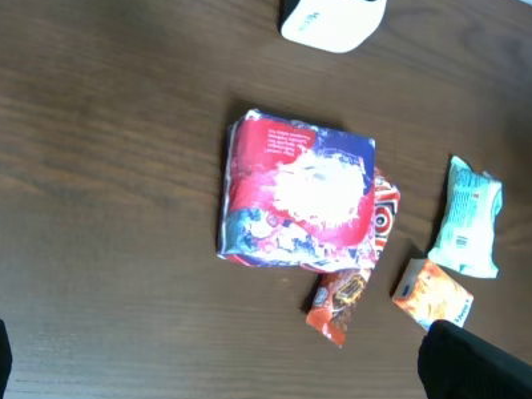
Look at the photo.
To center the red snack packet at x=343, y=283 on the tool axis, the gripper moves 11.8 centimeters to the right and 17.4 centimeters down.
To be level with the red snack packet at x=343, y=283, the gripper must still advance 24.1 centimeters.
